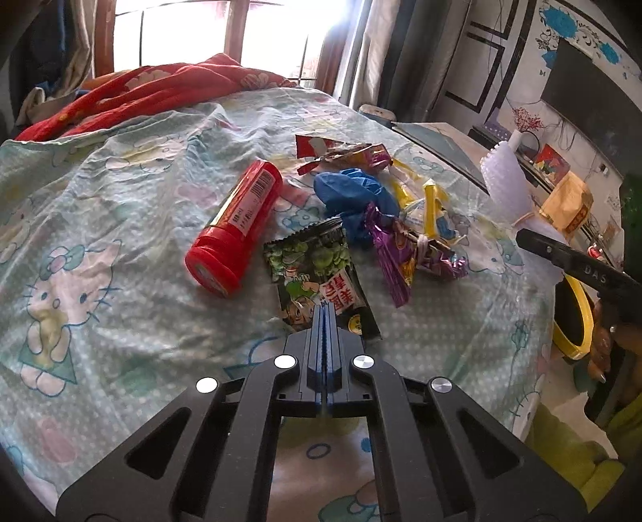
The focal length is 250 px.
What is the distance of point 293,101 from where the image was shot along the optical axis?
13.89 inches

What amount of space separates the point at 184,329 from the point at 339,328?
7.7 centimetres

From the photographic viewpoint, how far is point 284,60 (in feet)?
4.500

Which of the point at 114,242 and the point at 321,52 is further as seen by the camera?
the point at 321,52

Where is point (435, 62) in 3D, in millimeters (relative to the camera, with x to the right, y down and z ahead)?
(994, -1686, 1493)

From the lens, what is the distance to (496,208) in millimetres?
270

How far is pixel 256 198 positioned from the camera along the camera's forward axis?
137mm

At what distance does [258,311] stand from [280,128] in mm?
239

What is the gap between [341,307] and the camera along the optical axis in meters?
0.121

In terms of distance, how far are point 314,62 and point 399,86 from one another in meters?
0.785

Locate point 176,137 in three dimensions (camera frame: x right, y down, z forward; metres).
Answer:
(-0.168, -0.138, 0.227)

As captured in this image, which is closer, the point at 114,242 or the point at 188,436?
the point at 188,436

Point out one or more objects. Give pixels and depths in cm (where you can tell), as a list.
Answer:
- blue glove (353, 197): 16.7 cm
- red quilt (133, 92)
- green snack packet (317, 277): 12.9 cm
- cartoon bedsheet (100, 225)
- red-white wrapper (317, 145): 21.2 cm
- bin (578, 321)

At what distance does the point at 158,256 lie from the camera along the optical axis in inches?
5.01

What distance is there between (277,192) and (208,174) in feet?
0.256

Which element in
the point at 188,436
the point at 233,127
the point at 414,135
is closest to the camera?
the point at 188,436

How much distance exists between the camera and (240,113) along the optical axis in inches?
11.42

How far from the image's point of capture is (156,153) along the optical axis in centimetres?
20.1
